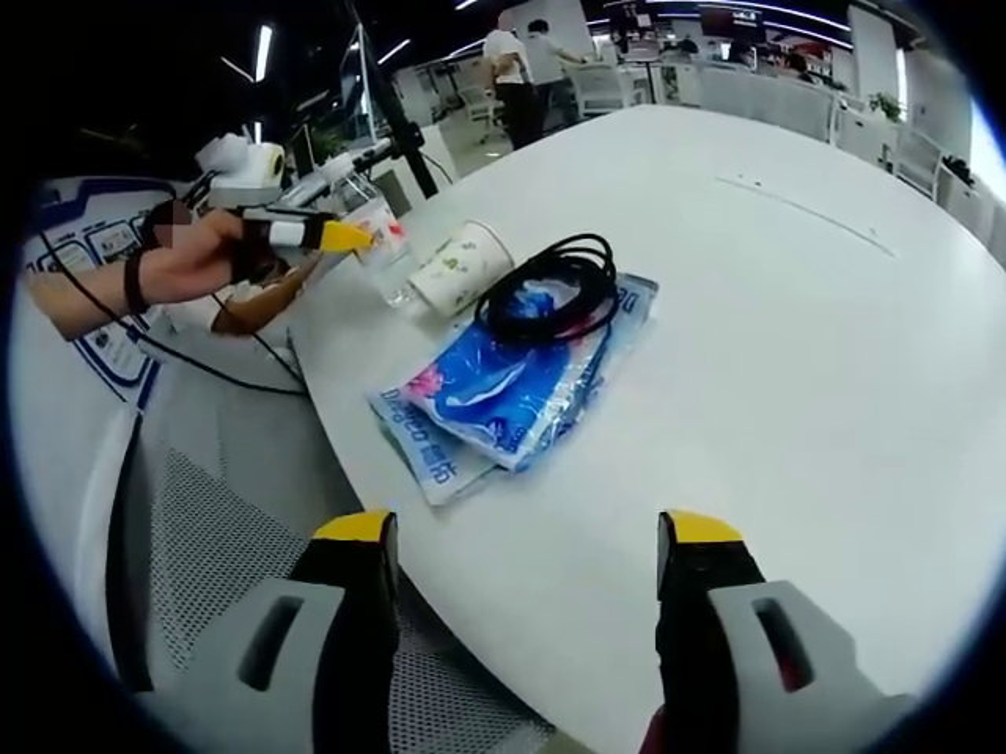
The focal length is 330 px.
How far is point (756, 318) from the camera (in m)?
0.210
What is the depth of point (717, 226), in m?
0.289
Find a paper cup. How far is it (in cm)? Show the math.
Position in the image: (473, 259)
Endpoints: (426, 300), (497, 238)
Size in the image = sqrt((497 - 426)**2 + (300 - 238)**2) = 94 px
True size ~ 8.2 cm
Distance = focal length * true size / size in the image = 330 * 8.2 / 94 = 28.8 cm
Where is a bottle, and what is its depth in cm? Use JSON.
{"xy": [354, 200], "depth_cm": 25.2}
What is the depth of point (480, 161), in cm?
309.3
